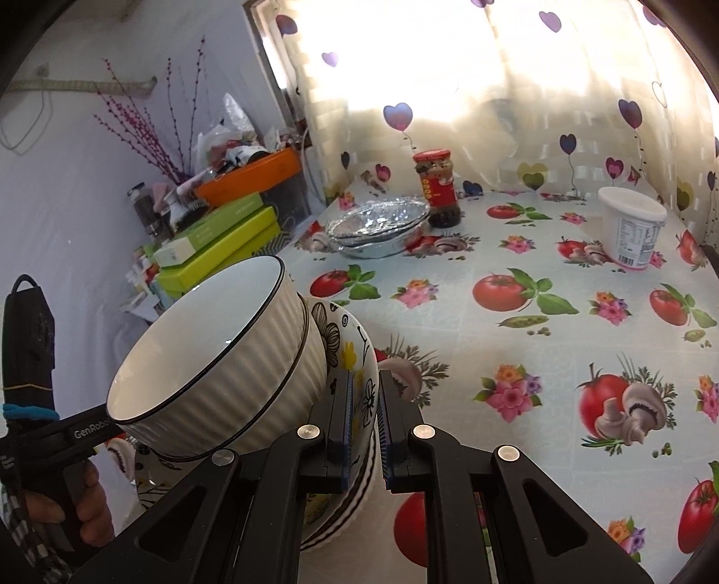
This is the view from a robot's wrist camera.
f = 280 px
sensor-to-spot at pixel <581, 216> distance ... 372 mm
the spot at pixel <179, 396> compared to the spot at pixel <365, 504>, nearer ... The spot at pixel <179, 396>
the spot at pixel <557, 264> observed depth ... 299 mm
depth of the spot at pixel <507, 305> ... 277 mm
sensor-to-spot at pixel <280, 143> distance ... 604 mm
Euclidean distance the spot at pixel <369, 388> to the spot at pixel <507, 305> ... 235 mm
